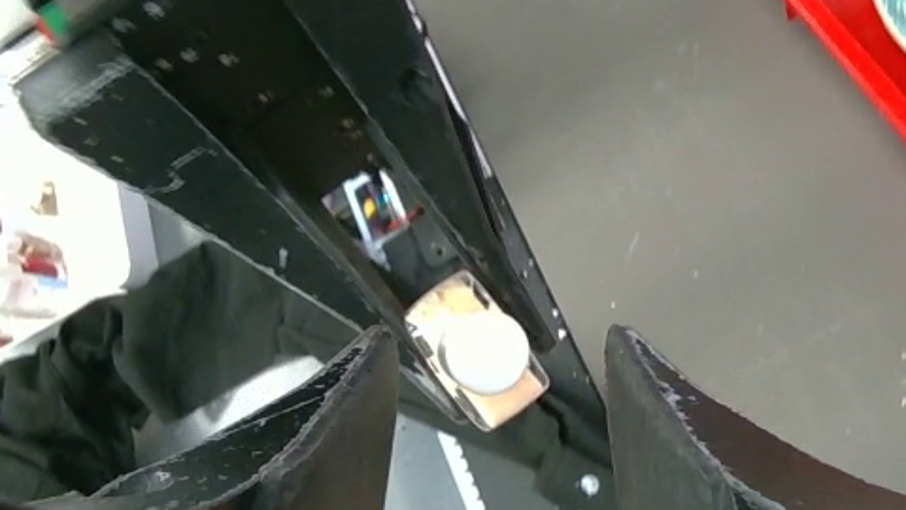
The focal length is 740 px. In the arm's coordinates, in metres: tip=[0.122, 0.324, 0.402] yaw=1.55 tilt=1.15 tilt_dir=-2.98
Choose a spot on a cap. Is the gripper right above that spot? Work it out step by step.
Cap: at (486, 352)
Spot straight below the gripper: (535, 348)
Gap right in the picture ~ -0.010 m
Gap up in the picture ~ -0.001 m
Picture right, in the arm's axes = (cos(yaw), sin(yaw)) = (cos(1.55), sin(1.55)) = (0.021, 1.000)
Picture up, in the arm's axes = (-sin(yaw), cos(yaw)) = (-1.000, 0.021)
Move = gap right * picture right + gap up * picture up = -0.010 * (0.021, 1.000) + (-0.001) * (-1.000, 0.021) = (0.001, -0.010) m
New position = tip + move = (0.122, 0.324) + (0.001, -0.010) = (0.123, 0.314) m
Length of the move = sqrt(0.001**2 + (-0.010)**2) = 0.010 m
Lined up (within 0.02 m)? 0.010 < 0.02, so yes
